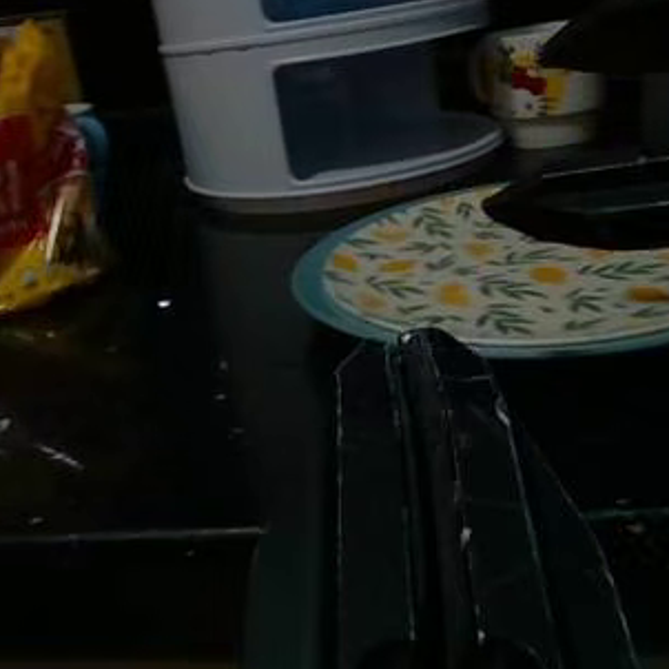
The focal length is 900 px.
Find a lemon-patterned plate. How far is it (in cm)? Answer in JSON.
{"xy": [426, 262], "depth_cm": 41.0}
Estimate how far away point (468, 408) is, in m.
0.083
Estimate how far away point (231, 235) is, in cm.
54.4
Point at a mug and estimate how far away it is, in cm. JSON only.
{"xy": [548, 107], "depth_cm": 62.5}
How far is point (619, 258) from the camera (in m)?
0.379
